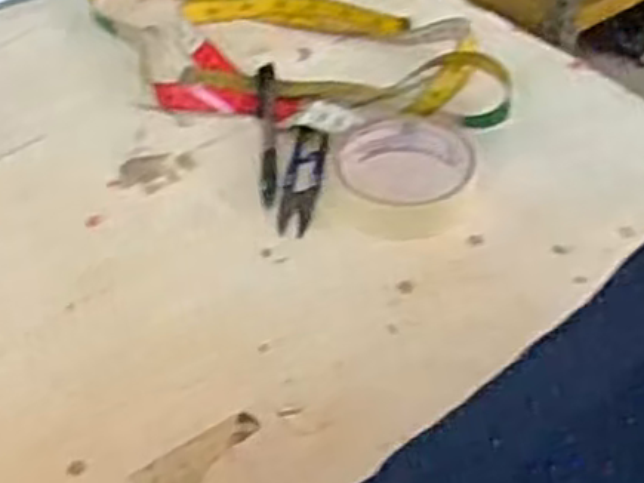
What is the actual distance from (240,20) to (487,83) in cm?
19.3

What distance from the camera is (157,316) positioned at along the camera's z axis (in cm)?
54.9

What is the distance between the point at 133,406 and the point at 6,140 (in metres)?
0.245

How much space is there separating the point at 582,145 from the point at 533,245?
0.086m

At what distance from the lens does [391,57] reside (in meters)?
0.713

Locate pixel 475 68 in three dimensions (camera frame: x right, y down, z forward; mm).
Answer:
(99, -111, 676)

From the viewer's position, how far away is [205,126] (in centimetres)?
66.3

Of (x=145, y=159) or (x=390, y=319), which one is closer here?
(x=390, y=319)

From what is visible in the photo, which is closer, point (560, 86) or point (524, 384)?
point (524, 384)

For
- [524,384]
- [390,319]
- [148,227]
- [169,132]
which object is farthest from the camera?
[169,132]

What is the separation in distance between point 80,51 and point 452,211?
30.4 cm

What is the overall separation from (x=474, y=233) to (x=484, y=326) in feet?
0.227

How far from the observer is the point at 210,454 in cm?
48.6

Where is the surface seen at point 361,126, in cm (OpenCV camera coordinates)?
(2.4, -6.8, 62.1)

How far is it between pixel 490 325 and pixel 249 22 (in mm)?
322

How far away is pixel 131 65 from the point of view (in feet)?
2.343

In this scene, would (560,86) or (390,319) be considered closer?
(390,319)

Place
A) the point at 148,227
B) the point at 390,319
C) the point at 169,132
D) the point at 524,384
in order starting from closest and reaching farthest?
the point at 524,384, the point at 390,319, the point at 148,227, the point at 169,132

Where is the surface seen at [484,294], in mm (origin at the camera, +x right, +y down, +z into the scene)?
(86, 28, 552)

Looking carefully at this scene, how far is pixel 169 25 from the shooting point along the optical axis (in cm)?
74.4

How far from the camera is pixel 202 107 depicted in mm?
672

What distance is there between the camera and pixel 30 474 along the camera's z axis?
484 mm

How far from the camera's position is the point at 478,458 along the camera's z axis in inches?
15.16
